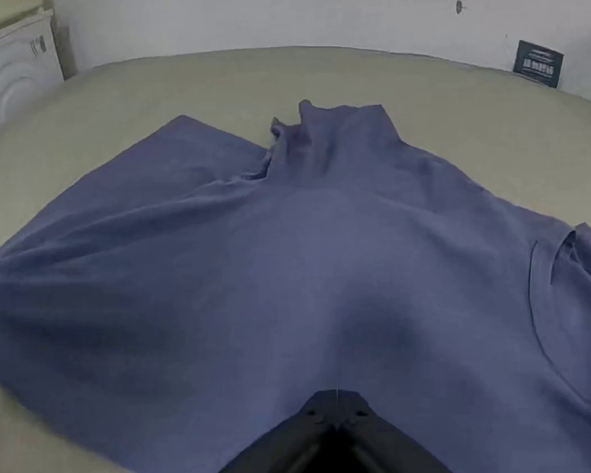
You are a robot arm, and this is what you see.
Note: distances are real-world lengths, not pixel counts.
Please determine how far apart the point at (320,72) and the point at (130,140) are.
16.1 inches
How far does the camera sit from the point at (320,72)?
24.4 inches
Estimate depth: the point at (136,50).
42.7 inches
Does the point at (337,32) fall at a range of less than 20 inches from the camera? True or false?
false
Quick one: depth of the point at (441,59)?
31.3 inches
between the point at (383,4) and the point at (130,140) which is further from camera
the point at (383,4)
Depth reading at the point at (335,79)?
22.6 inches
